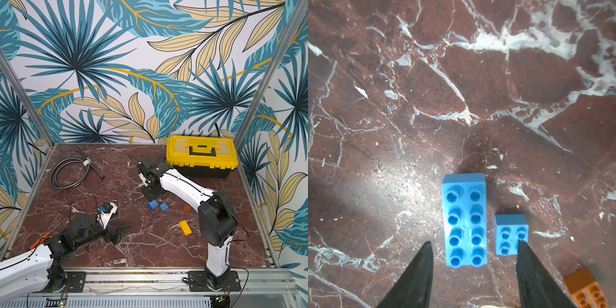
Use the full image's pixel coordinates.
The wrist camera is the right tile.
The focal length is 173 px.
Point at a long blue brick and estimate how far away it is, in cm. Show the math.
Position in the image: (464, 221)
Edges: (443, 221), (485, 220)
Apparent size = √((485 - 443)² + (221 - 220)²) = 42 px
Real size ≈ 3.0 cm
Distance from the camera = focal length × real size / apparent size = 173 × 3.0 / 42 = 12.4 cm
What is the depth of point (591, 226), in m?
0.197
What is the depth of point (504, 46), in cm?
15.9
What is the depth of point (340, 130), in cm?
17.0
